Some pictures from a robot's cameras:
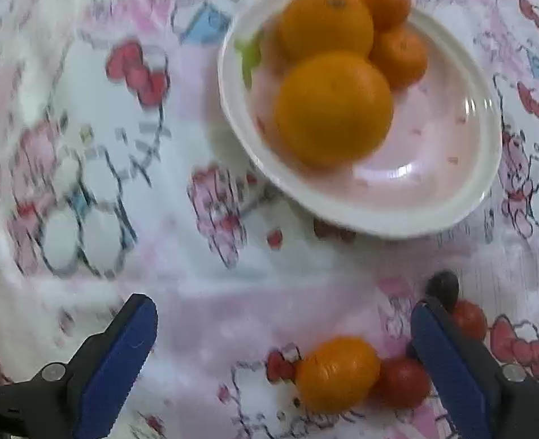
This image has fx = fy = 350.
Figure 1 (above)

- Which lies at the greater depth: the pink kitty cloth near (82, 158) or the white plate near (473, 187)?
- the white plate
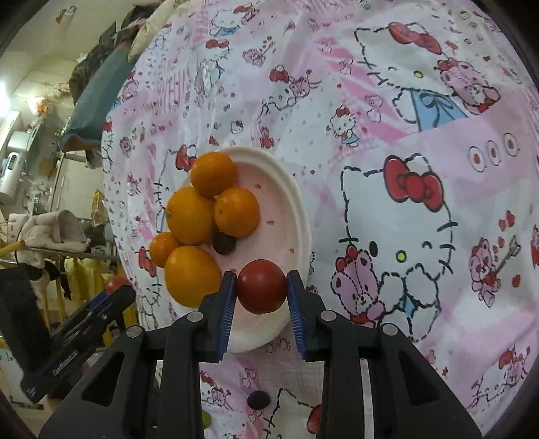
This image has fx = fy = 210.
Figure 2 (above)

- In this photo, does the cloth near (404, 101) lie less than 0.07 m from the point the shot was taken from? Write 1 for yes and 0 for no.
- 0
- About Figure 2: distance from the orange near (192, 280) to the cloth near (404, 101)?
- 0.237 m
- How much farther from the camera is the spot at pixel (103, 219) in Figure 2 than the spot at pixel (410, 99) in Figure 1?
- 1.370 m
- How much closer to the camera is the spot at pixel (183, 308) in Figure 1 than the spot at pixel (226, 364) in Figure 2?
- 0.028 m
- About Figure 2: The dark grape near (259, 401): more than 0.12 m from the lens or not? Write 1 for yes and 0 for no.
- 1
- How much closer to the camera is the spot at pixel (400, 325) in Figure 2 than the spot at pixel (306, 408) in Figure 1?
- 0.063 m
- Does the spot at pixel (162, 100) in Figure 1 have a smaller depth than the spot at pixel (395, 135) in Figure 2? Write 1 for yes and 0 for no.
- 0
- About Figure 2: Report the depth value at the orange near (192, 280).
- 0.179 m
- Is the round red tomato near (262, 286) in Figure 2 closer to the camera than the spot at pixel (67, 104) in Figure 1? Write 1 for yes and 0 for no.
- 1
